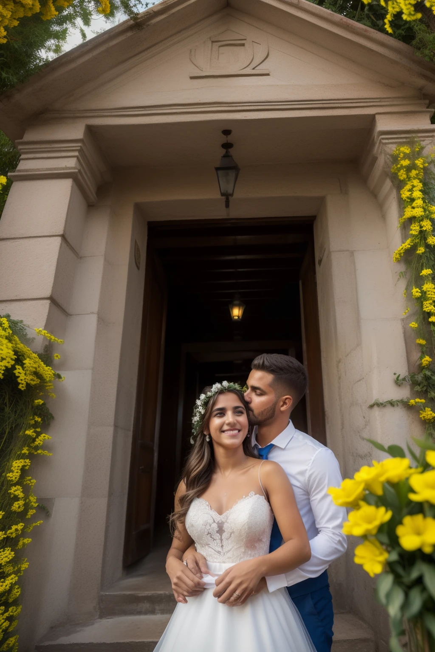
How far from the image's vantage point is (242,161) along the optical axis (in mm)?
4840

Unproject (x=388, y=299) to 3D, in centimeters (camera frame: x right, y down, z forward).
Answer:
(159, -25, 411)

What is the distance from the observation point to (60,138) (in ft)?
14.0

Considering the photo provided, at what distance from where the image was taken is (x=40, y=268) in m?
3.92

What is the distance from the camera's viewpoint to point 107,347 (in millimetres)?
4285

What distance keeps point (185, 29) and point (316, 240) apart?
2.64 meters

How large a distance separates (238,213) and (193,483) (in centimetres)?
359

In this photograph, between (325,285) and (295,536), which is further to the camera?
(325,285)

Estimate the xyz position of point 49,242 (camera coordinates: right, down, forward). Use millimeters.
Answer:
(-1530, -762, 4020)

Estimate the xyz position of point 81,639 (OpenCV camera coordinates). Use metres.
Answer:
(-0.98, 2.25, 3.16)

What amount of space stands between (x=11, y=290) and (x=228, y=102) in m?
2.68

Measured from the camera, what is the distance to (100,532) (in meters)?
3.70

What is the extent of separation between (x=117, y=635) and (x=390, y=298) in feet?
11.6

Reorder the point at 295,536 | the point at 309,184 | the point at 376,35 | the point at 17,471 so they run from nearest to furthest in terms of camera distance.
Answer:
the point at 295,536, the point at 17,471, the point at 376,35, the point at 309,184

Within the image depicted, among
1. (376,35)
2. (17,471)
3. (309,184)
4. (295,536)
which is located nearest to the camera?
(295,536)

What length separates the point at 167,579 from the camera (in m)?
4.10

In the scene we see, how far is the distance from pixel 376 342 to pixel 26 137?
3.88 metres

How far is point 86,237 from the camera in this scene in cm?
458

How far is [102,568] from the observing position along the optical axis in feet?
12.0

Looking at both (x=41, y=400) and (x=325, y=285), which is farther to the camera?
(x=325, y=285)

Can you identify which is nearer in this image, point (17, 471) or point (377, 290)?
point (17, 471)

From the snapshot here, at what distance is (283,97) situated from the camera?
4.23 meters

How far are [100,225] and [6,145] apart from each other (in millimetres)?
1581
